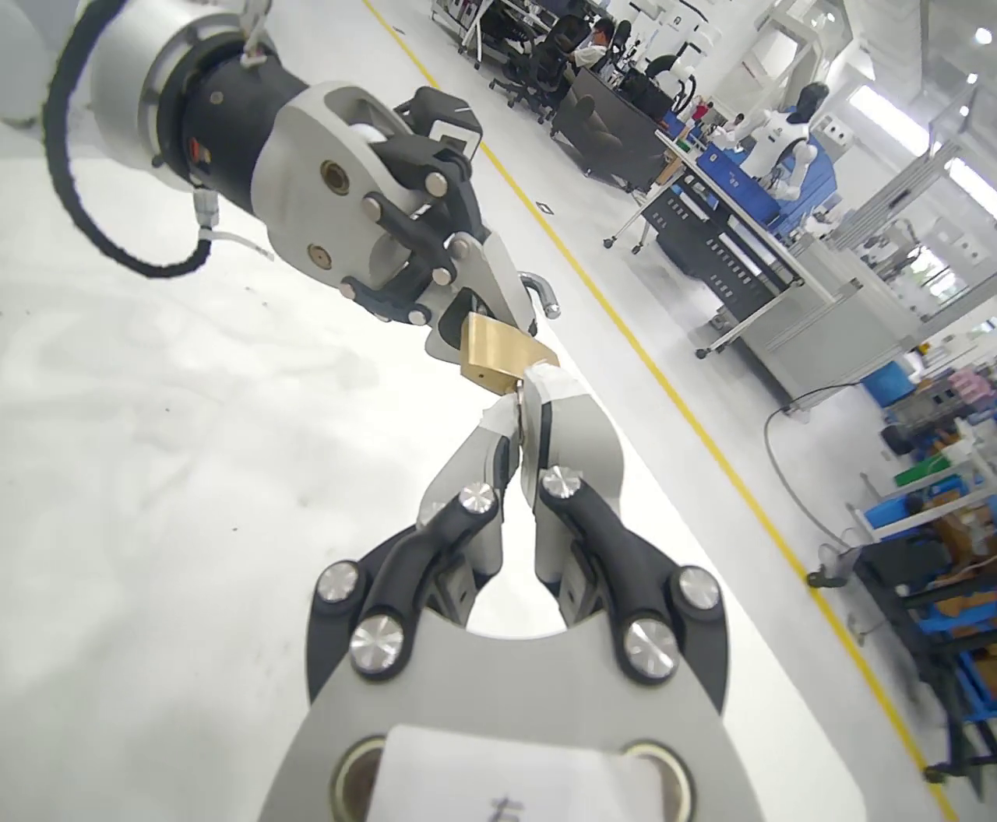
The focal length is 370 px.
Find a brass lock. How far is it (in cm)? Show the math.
Pixel: (498, 360)
Edges: (489, 390), (519, 330)
Size in pixels = √((519 − 489)² + (390 − 330)²) = 67 px
Real size ≈ 2.9 cm
Depth = focal length × real size ÷ size in pixels = 370 × 2.9 ÷ 67 = 16.0 cm
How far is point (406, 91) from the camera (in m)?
2.783
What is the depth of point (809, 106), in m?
2.269
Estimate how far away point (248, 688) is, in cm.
20.2
